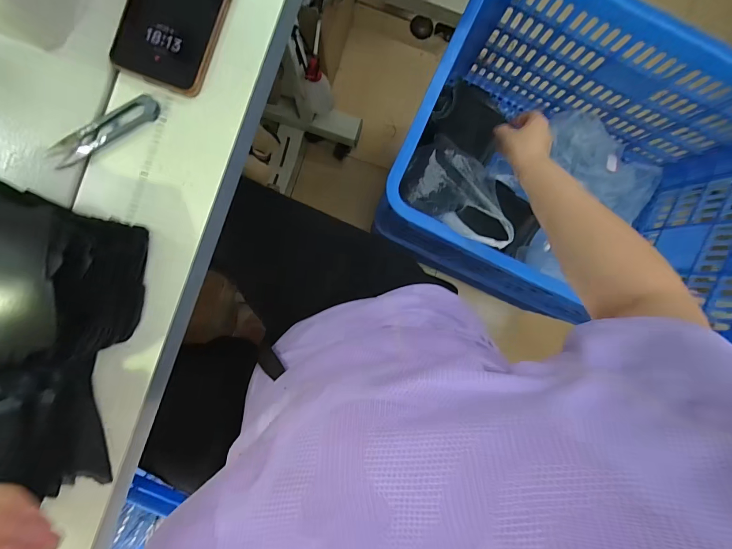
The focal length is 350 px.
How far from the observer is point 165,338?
1.015 feet

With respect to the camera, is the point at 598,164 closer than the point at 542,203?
No

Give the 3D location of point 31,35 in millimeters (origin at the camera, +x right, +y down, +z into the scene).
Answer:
(-266, -190, 275)

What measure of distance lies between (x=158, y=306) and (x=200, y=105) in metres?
0.182

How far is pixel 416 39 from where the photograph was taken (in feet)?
3.477

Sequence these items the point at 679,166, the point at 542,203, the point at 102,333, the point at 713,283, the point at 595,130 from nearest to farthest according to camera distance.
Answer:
the point at 102,333 < the point at 542,203 < the point at 713,283 < the point at 595,130 < the point at 679,166

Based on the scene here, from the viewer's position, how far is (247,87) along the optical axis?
0.998 ft

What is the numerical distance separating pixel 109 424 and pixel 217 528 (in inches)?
8.44

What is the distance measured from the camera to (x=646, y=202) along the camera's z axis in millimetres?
756

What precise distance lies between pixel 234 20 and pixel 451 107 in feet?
1.362

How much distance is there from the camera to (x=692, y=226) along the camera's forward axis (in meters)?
0.663

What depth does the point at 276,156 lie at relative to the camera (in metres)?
0.984

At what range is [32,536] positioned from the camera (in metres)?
0.132

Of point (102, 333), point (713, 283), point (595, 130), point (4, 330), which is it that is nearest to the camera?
point (4, 330)

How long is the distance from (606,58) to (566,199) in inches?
14.94

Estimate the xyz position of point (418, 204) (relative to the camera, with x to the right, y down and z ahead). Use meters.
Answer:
(0.083, -0.111, 0.553)

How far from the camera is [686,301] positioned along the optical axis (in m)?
0.277

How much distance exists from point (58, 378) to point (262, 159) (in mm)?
412

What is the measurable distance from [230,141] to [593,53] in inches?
24.03

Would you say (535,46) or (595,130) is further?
(595,130)

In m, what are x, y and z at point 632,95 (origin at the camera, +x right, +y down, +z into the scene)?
(0.472, -0.317, 0.611)

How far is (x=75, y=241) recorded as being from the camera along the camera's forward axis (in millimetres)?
245

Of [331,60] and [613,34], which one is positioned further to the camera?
[331,60]
